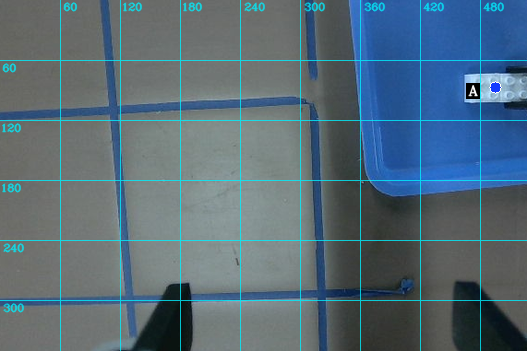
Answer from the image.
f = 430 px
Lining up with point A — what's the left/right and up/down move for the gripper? Right: 0.217 meters / up: 0.075 meters
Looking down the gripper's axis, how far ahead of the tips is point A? 0.326 meters
